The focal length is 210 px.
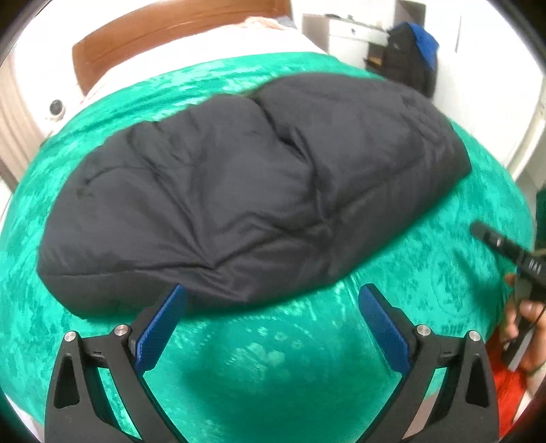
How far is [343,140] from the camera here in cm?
13.2

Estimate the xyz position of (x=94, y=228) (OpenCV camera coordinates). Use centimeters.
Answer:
(-10.7, 0.2, 9.5)

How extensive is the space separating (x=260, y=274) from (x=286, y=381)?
0.236 ft

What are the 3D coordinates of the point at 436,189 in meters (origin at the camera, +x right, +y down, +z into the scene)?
(0.152, -0.033, 0.148)

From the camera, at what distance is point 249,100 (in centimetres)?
17.2

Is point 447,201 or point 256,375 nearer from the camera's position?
point 256,375

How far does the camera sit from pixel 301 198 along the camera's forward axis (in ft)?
0.42

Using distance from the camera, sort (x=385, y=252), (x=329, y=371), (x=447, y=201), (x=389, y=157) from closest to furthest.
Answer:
1. (x=329, y=371)
2. (x=389, y=157)
3. (x=385, y=252)
4. (x=447, y=201)

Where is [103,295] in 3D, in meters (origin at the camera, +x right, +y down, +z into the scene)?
(-0.103, 0.043, 0.094)

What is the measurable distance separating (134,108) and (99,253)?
0.56m

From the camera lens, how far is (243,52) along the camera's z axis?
87.2cm

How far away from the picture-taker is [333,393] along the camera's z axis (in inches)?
3.82

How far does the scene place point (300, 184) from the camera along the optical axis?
0.424 ft

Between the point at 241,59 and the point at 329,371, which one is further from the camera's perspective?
the point at 241,59

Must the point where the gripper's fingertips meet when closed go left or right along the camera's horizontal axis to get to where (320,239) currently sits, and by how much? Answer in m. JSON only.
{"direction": "right", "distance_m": 0.033}

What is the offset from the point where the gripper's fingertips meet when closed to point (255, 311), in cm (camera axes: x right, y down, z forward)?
(-1.1, 2.3, 0.3)

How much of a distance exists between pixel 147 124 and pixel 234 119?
88mm

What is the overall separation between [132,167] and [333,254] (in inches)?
6.14

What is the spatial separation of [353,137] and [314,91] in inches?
2.58

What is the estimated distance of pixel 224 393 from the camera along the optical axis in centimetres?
9.9

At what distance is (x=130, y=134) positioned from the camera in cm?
14.6

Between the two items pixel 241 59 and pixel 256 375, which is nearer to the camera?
pixel 256 375

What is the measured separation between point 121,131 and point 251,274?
7.05 inches

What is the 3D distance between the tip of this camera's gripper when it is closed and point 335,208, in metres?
0.06

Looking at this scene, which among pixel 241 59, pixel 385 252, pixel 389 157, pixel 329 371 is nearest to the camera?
pixel 329 371

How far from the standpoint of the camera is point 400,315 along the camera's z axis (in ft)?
0.23

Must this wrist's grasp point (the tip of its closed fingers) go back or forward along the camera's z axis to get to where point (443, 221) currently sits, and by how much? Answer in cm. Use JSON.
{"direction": "forward", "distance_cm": 4.1}
